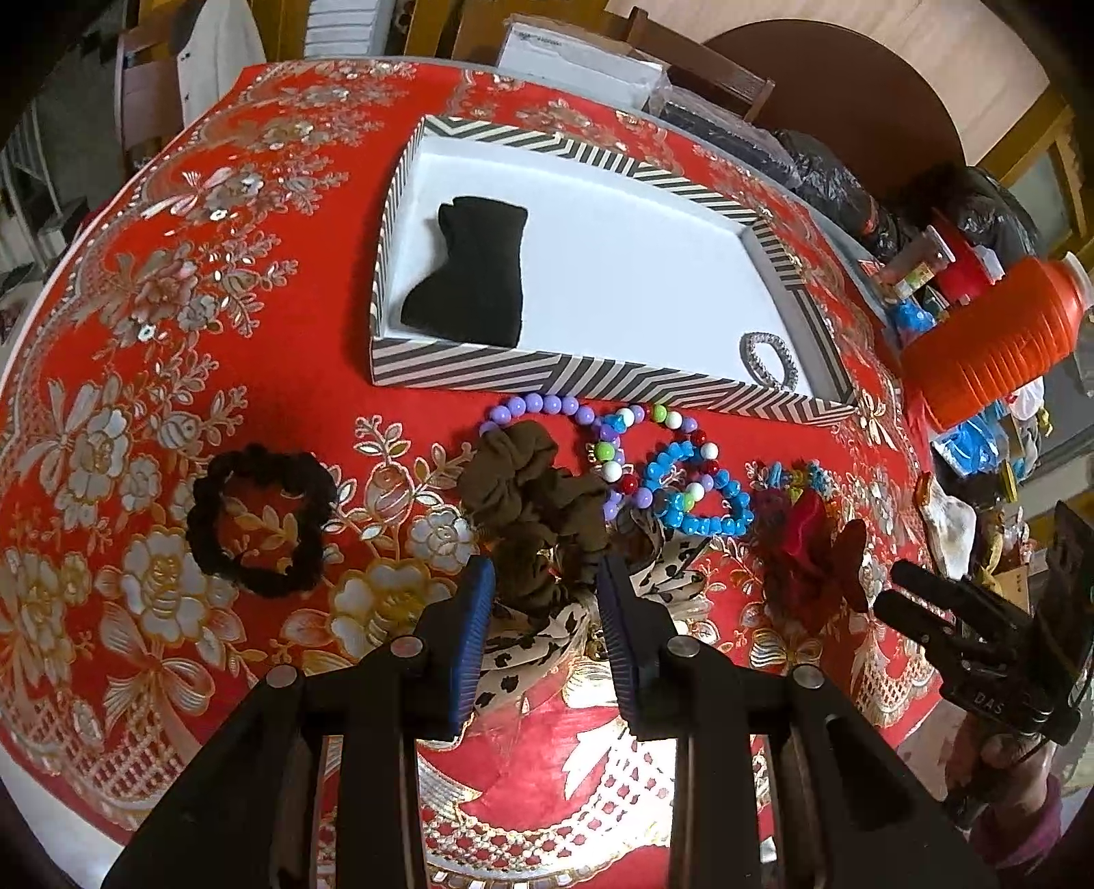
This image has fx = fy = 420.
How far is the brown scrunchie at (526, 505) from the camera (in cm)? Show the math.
Physical size ≈ 5.1 cm
Edges: (485, 535), (605, 490)
Size in pixels = sqrt((605 - 485)^2 + (535 - 490)^2) = 128 px
Distance = focal length * physical size / size in pixels = 420 * 5.1 / 128 = 16.7 cm
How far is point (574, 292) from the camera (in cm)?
23.8
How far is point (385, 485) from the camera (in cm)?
16.6
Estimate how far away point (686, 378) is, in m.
0.20
